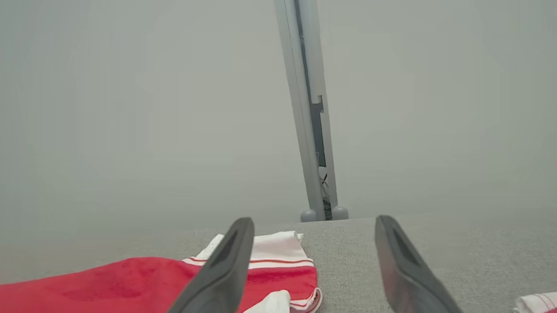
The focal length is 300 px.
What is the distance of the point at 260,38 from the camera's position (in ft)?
2.051

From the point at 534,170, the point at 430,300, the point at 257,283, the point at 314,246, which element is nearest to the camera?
the point at 430,300

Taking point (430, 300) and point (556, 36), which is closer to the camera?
point (430, 300)

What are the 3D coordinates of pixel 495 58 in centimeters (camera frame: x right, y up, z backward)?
(40.3, 18.5, -55.0)

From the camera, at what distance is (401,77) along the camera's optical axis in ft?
1.954

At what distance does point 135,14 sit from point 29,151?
44.7cm

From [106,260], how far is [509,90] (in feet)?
2.441

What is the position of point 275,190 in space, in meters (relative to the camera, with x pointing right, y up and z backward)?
(-0.008, -0.081, -0.722)

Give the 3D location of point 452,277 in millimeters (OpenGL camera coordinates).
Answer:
(164, -113, -258)

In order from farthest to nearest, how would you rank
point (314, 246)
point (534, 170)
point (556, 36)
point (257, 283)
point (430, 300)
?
point (534, 170) > point (556, 36) > point (314, 246) > point (257, 283) > point (430, 300)

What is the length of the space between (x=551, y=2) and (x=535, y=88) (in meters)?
0.145

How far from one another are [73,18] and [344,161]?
0.625m

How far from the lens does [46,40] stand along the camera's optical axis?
2.295 feet

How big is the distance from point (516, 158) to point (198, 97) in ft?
2.251

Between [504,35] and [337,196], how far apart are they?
1.477 ft

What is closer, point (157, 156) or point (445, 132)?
point (445, 132)

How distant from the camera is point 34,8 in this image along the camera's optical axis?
684 millimetres

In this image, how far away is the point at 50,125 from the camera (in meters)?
0.763

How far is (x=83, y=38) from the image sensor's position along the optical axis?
0.687 m

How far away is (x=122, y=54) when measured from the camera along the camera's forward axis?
682mm

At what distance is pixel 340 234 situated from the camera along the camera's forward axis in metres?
0.378

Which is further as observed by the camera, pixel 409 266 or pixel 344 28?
pixel 344 28

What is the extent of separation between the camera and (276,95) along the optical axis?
2.145ft
